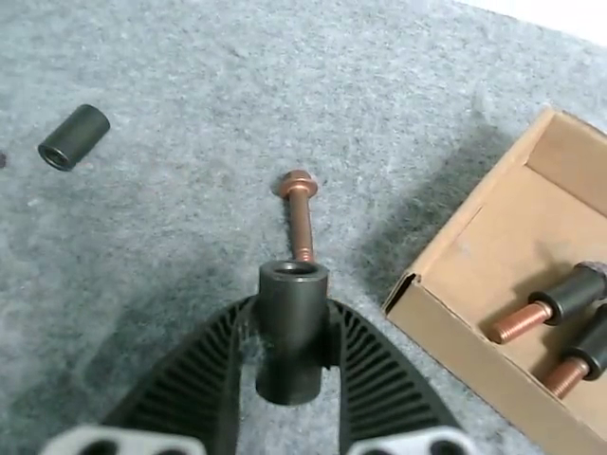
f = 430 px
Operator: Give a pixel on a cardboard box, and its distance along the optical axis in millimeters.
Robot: column 446, row 284, 208 mm
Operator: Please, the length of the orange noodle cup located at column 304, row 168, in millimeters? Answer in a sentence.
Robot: I can't tell, because I don't see any orange noodle cup.
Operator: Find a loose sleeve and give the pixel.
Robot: column 73, row 136
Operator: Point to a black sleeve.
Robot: column 292, row 288
